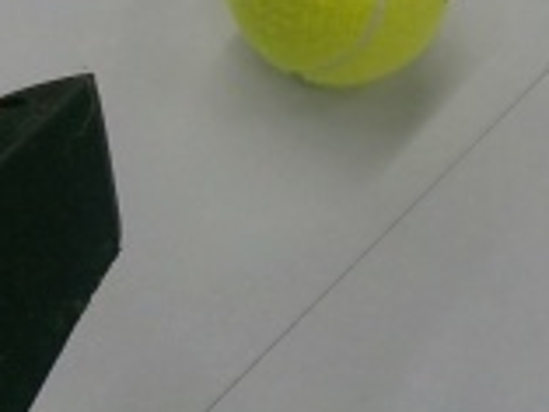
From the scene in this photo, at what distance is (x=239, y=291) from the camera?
0.686ft

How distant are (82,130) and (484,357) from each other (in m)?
0.140

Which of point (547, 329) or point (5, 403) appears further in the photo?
point (547, 329)

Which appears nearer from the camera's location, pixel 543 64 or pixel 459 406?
pixel 459 406

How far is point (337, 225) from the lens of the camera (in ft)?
0.711

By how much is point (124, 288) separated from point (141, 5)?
0.326 ft

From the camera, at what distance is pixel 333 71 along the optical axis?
0.210 meters

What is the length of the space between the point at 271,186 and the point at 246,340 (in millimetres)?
46

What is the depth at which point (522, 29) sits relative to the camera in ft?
0.812

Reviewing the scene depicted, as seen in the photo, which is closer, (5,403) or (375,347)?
(5,403)

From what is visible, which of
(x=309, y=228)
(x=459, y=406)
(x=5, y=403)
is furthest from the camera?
(x=309, y=228)

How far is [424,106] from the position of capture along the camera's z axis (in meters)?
0.234

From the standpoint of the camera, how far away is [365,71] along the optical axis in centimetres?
21.0

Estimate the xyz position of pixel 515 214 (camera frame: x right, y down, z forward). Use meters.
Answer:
(0.071, 0.003, 0.216)

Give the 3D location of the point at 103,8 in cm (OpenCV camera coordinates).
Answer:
(-5.4, -6.5, 25.8)

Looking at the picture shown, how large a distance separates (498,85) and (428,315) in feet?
0.272

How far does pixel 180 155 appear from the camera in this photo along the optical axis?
23.0 cm

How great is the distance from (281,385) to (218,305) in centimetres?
2.8

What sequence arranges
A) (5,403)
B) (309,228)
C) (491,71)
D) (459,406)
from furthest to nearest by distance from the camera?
(491,71)
(309,228)
(459,406)
(5,403)

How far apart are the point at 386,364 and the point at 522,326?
0.128ft

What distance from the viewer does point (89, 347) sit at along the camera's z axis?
0.671 feet

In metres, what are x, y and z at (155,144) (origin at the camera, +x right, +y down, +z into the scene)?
(-0.034, -0.018, 0.232)

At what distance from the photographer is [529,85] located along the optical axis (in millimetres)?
237
